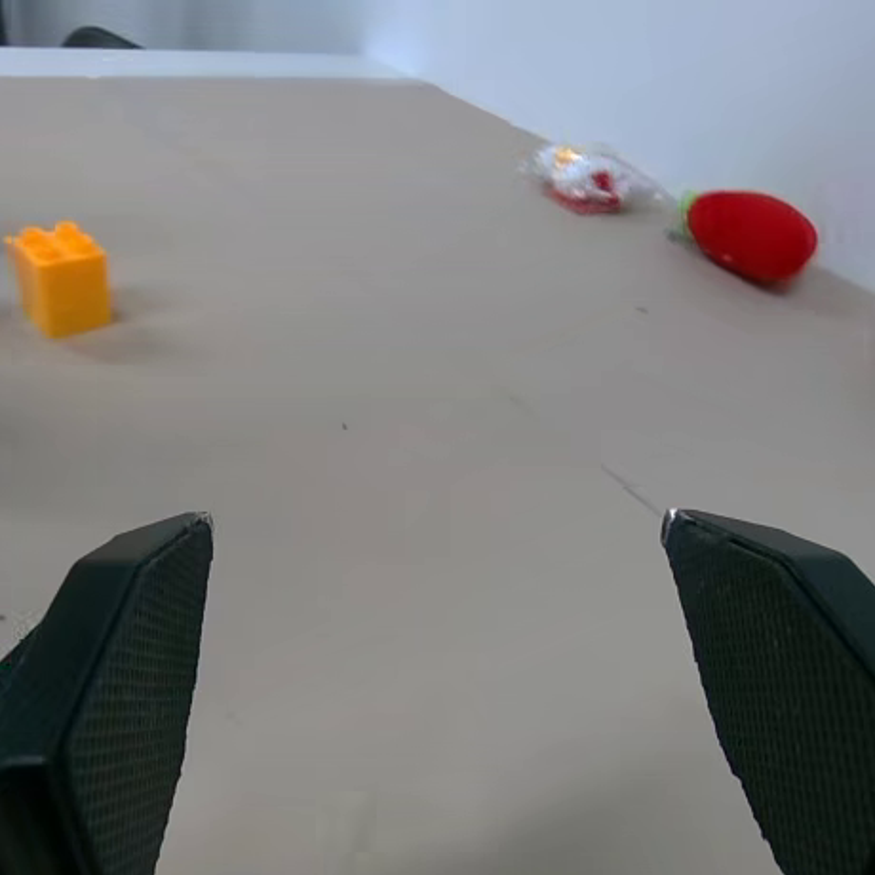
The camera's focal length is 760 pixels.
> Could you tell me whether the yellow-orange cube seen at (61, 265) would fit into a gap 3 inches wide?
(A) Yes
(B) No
(A) Yes
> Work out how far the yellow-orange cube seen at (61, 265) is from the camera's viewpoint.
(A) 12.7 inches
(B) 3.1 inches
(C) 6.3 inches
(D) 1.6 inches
(A) 12.7 inches
